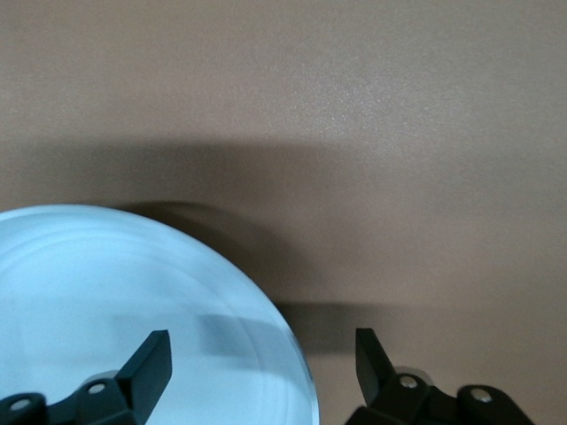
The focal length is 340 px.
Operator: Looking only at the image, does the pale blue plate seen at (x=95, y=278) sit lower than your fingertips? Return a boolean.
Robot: false
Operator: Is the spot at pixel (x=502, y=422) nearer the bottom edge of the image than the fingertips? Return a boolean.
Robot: true
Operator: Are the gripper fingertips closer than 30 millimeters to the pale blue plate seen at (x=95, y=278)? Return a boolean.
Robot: false
